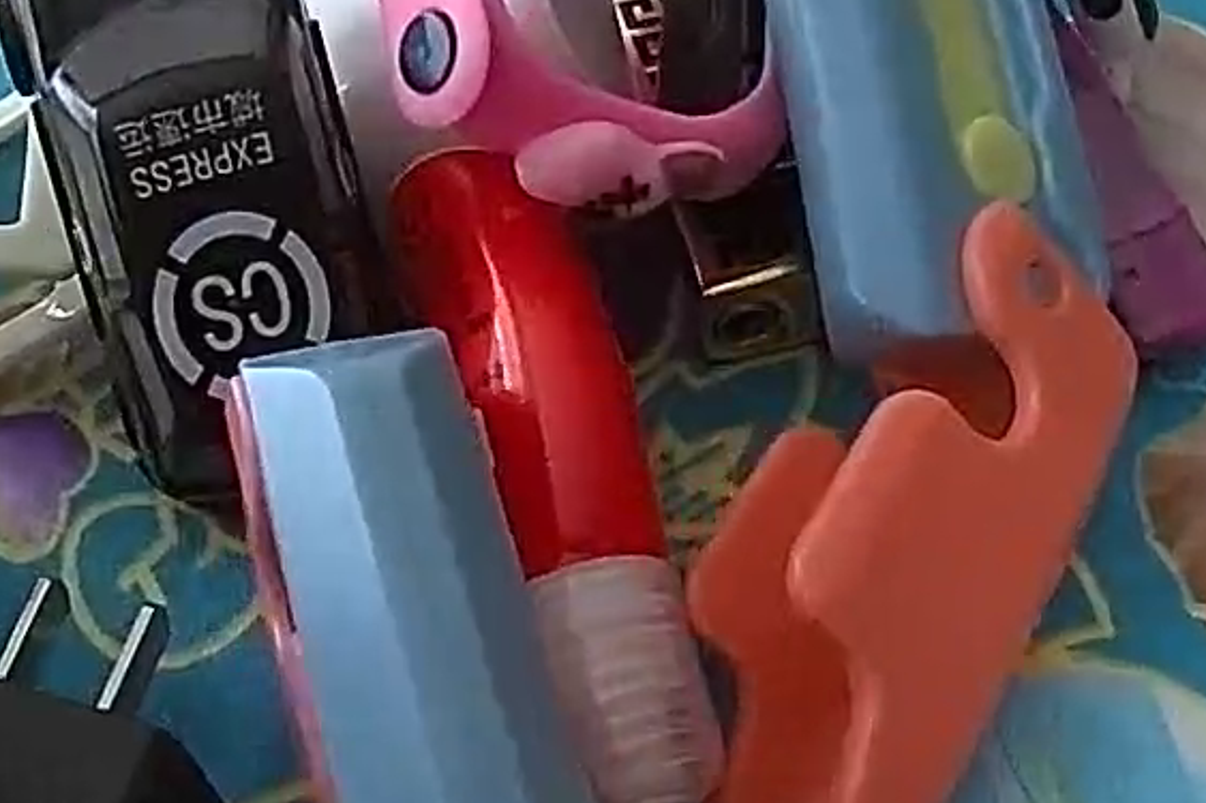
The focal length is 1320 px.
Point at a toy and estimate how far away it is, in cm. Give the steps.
Pixel: (166, 63)
Edge pixels: (62, 218), (342, 130)
Size in the image = √((342 - 62)² + (218 - 130)²) = 294 px
Real size ≈ 3.0 cm
Depth = focal length · real size / size in the image = 1320 · 3.0 / 294 = 13.5 cm
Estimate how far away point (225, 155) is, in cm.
12.5
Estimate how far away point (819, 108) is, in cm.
12.6
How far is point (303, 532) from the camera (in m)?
0.106
